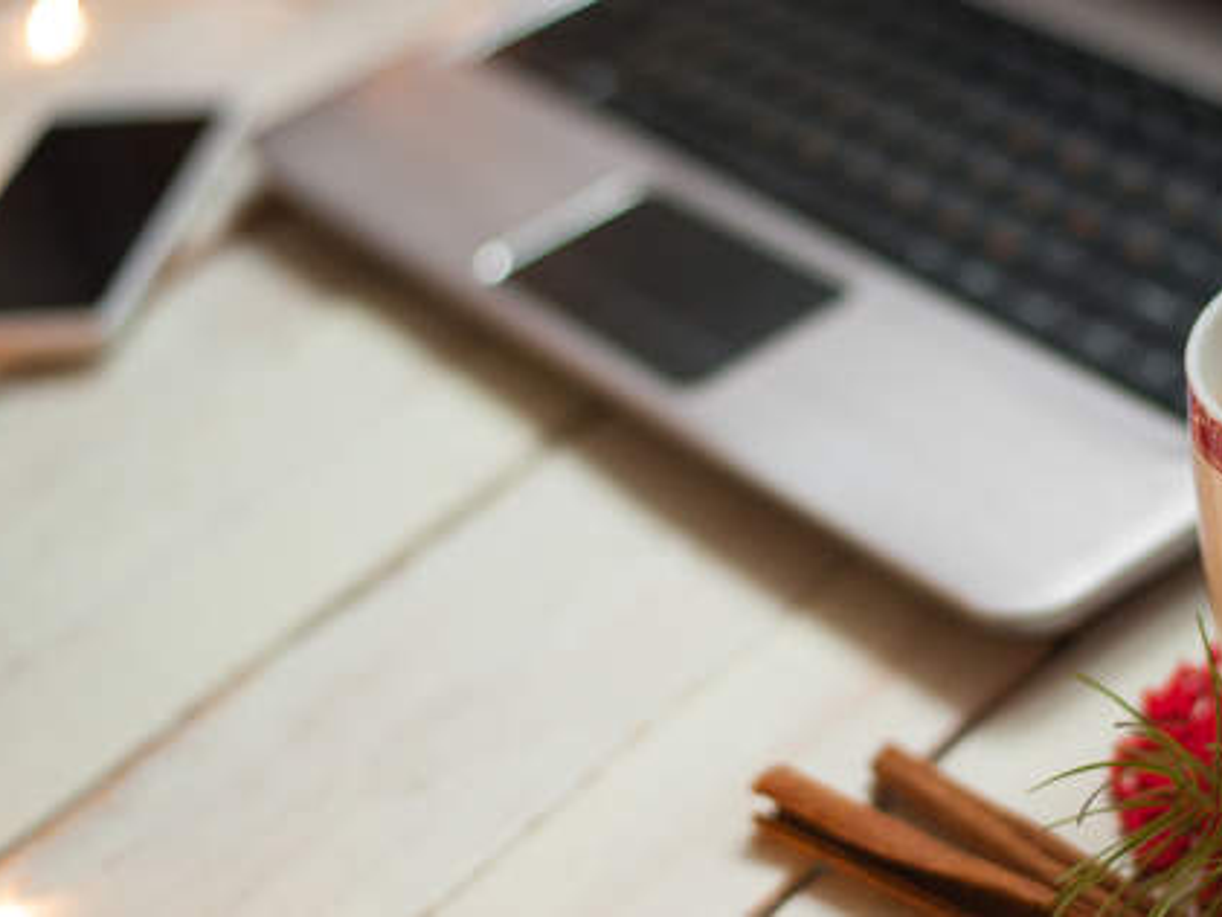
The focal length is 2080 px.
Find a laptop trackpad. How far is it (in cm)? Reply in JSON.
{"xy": [671, 288], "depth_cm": 61.9}
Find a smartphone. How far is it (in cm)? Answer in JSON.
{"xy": [71, 236], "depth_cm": 69.3}
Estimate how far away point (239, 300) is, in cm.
69.0
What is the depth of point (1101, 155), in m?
0.636
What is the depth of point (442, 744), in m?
0.522
